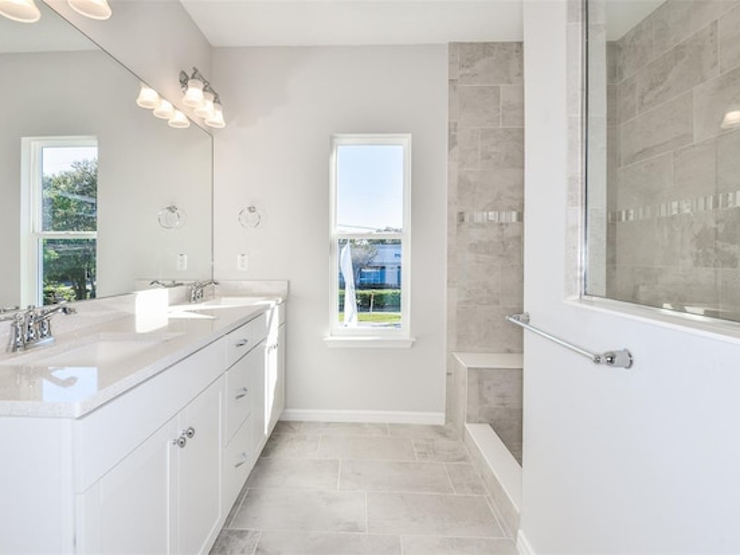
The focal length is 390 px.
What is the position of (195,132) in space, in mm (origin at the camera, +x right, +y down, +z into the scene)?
(-1196, -990, 2586)

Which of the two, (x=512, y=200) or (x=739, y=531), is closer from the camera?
(x=739, y=531)

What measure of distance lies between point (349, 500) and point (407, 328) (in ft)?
4.31

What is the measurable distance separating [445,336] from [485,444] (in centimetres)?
84

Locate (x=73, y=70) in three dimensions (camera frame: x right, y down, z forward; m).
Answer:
(-1.20, -0.84, 1.50)

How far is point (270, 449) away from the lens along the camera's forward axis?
2.41 metres

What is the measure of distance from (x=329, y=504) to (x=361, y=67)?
2845 mm

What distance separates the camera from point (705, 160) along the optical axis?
4.79ft

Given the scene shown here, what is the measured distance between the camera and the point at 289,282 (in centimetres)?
290

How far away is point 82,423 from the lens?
0.76 metres

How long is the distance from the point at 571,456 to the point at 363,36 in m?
2.82

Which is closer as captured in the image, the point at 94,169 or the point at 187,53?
the point at 94,169

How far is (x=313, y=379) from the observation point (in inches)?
114

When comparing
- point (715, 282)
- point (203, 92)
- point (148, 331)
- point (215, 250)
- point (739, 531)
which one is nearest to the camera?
point (739, 531)

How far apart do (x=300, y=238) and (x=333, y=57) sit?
1.37 metres

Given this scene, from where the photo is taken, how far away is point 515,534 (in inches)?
67.4

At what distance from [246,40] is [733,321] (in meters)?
3.14

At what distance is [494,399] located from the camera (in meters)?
2.56

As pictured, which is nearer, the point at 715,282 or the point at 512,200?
the point at 715,282

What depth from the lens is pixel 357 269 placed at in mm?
2968

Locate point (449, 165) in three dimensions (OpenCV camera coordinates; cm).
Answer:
(58, -82, 289)

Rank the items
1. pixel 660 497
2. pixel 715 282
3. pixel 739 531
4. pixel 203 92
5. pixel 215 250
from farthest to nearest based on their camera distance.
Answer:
pixel 215 250 > pixel 203 92 > pixel 715 282 > pixel 660 497 > pixel 739 531

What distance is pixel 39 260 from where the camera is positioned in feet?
4.40
